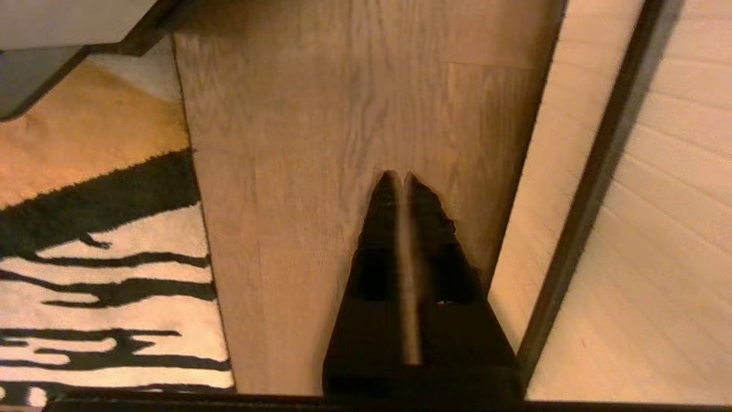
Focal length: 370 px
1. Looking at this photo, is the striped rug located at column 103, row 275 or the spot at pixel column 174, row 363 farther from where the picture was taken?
The spot at pixel column 174, row 363
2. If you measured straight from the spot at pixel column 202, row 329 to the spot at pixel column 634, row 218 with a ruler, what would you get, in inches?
27.4 inches
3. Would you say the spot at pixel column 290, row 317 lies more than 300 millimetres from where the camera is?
Yes
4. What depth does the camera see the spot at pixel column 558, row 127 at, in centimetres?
35.8 centimetres
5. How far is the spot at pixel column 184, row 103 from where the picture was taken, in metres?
0.504 metres
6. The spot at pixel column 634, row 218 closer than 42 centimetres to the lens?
Yes
